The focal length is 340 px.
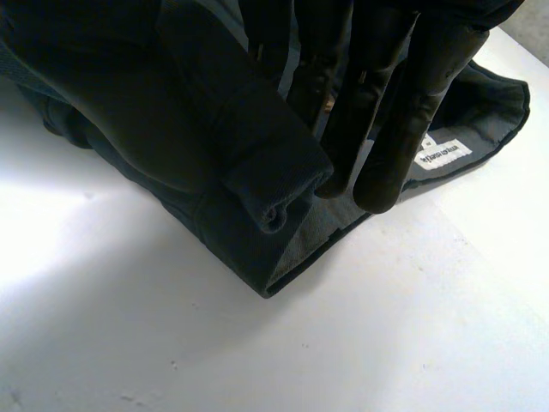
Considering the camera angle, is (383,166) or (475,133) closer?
(383,166)

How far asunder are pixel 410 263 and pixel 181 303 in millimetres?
127

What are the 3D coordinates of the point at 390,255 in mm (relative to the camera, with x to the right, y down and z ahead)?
(66, 29, 188)

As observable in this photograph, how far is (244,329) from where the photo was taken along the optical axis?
141 mm

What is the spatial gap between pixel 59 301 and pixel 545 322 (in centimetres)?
26.3

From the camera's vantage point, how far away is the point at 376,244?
0.188m

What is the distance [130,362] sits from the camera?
0.124 m

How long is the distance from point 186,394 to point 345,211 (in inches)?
4.61

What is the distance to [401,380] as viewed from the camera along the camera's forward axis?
0.154 meters

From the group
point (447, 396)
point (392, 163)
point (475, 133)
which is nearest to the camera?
point (392, 163)

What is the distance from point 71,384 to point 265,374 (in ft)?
0.231

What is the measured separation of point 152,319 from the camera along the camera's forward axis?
132 mm

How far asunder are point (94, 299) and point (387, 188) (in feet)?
0.383

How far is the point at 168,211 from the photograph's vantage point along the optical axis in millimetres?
151

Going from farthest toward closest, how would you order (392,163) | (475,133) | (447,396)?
1. (475,133)
2. (447,396)
3. (392,163)

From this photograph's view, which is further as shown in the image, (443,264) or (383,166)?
(443,264)

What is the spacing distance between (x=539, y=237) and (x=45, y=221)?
0.315 metres

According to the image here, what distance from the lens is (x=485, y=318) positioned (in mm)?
189

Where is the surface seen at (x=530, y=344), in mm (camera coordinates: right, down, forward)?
(149, 81, 192)

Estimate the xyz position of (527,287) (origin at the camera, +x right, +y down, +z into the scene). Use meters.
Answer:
(0.165, 0.054, 0.216)

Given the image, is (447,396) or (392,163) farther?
(447,396)

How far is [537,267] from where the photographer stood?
0.758 ft

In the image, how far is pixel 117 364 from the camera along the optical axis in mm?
123
